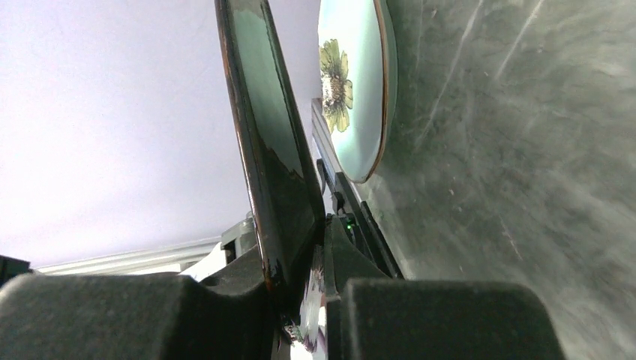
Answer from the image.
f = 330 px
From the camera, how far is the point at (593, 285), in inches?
4.2 inches
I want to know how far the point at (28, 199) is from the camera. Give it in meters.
0.588 meters
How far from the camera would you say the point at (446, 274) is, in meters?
0.205 meters
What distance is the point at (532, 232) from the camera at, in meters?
0.130 meters
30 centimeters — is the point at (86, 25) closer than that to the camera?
No
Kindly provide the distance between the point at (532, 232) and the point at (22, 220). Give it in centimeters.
81.6 centimeters
